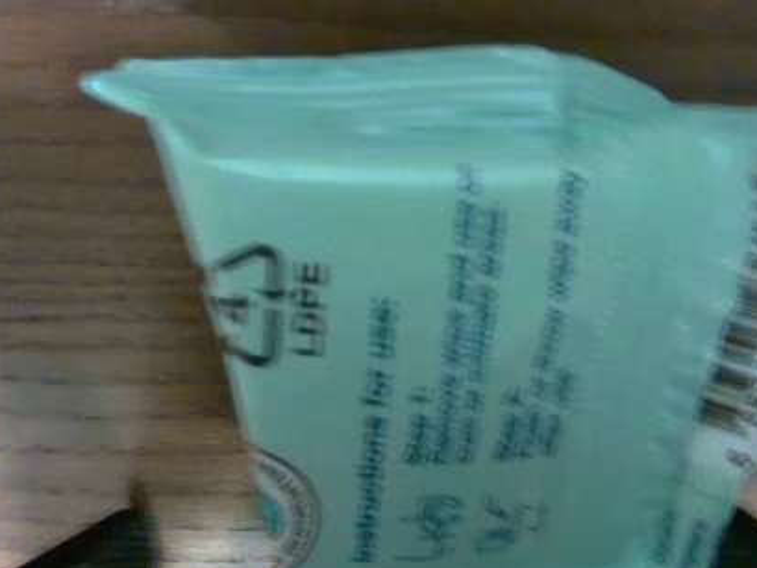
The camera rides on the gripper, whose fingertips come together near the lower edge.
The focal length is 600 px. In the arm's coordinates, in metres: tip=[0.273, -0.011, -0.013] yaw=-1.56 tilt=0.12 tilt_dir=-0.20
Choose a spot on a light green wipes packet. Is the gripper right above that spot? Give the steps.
Light green wipes packet: at (550, 289)
Where the gripper would land: (394, 536)
Error right in the picture: about 0.013 m
Error up in the picture: about 0.051 m
Picture right, in the arm's axes = (cos(yaw), sin(yaw)) = (cos(-1.56), sin(-1.56)) = (0.011, -1.000)
Picture up, in the arm's axes = (-sin(yaw), cos(yaw)) = (1.000, 0.011)
Move = error right * picture right + error up * picture up = 0.013 * (0.011, -1.000) + 0.051 * (1.000, 0.011) = (0.051, -0.012) m
Goal = tip + move = (0.273, -0.011) + (0.051, -0.012) = (0.324, -0.023) m
Length of the move = sqrt(0.051^2 + (-0.012)^2) = 0.052 m
Lined up (within 0.02 m)? 0.052 >= 0.02, so no
